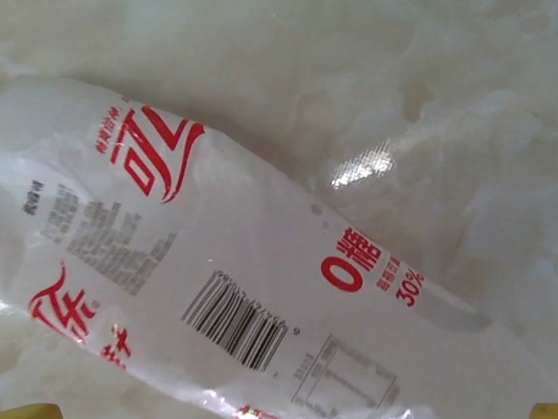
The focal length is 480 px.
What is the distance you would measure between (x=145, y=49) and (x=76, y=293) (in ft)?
0.268

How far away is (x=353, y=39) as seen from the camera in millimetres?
161

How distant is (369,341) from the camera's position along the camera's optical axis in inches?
5.05

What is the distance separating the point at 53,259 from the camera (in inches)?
5.82

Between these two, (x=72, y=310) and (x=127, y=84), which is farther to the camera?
(x=127, y=84)

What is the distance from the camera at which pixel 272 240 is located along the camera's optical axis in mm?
136

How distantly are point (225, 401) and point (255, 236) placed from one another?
0.050 meters

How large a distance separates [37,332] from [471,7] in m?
0.190

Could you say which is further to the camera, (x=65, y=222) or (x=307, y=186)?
(x=307, y=186)

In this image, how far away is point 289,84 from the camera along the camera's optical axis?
163 millimetres

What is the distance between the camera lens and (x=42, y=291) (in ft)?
0.481

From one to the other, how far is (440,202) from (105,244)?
11.1 cm

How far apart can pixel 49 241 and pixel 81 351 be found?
0.175ft

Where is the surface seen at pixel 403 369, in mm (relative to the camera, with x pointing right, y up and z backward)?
(34, -43, -126)

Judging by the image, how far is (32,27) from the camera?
0.535 feet

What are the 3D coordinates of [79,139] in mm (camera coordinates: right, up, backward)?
(-55, 19, -136)

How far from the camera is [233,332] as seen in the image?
13.7 centimetres

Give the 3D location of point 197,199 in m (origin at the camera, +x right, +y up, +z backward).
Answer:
(-0.023, 0.003, -0.139)

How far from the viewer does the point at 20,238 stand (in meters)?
0.149

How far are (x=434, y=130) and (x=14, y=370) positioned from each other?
177 mm

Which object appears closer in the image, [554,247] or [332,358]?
[332,358]
